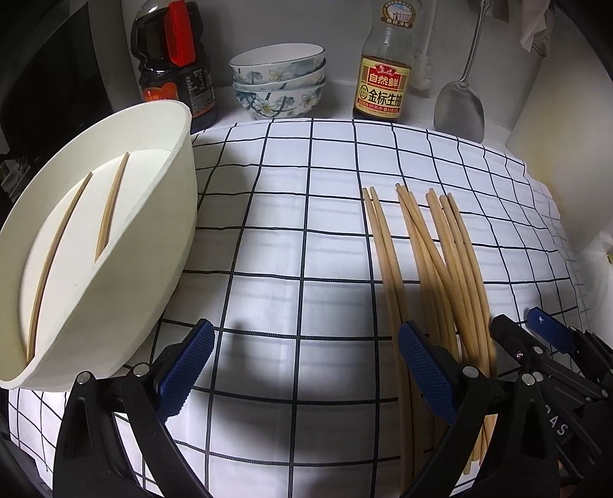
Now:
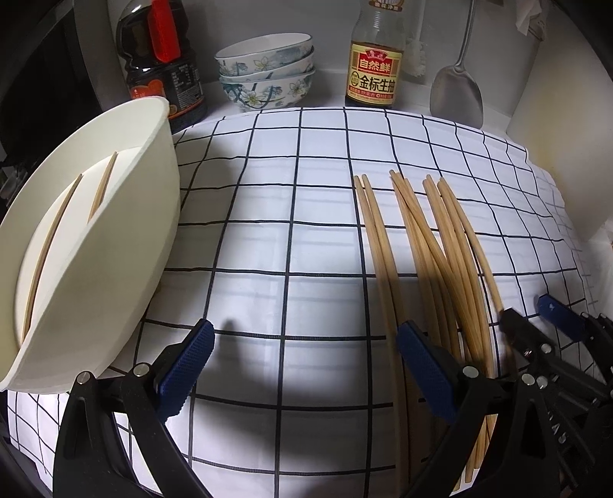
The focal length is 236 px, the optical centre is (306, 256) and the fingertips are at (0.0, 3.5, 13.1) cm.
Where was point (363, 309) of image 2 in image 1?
[371, 312]
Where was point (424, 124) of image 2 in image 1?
[428, 138]
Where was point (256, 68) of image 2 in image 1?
[271, 78]
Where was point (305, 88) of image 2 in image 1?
[316, 99]
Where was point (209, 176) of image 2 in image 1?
[223, 182]
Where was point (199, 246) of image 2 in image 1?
[216, 250]
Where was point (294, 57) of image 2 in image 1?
[307, 69]
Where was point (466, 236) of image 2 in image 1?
[464, 247]
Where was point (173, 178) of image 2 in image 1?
[194, 183]
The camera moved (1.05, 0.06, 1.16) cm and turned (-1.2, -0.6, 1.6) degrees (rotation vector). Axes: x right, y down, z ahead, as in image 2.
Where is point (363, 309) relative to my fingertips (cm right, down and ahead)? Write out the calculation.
Match in image 1: (371, 312)
Lens distortion: small
Without the rotation = (371, 312) rotated by (1.2, 0.6, -1.6) degrees = (375, 305)
Disparity in x = 375 - 363 = 12 px
Pixels from centre = 375 - 306 = 69 px
Depth = (focal length × move right - pixels from centre × move ahead) / disparity = (236 × 1.05 - 69 × 1.16) / 12 = (247.8 - 80.04) / 12 = 167.76 / 12 = 14.0 cm
Right of the camera ≈ 3.5 cm
Down from the camera ≈ 3.3 cm
Offset = (right, down, depth) - fingertips = (3.5, 3.3, 14.0) - (0.0, 3.5, 13.1) = (3.5, -0.2, 0.9) cm
Would closing now pinch that exact spot? maybe
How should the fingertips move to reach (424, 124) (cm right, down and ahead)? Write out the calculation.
Match in image 1: (428, 138)
Lens distortion: too large to triangulate
Depth ≈ 21.6 cm
Right of the camera ≈ 13.7 cm
Down from the camera ≈ -15.3 cm
Offset = (right, down, depth) - fingertips = (13.7, -15.3, 21.6) - (0.0, 3.5, 13.1) = (13.7, -18.8, 8.5) cm
Would closing now pinch that exact spot? no
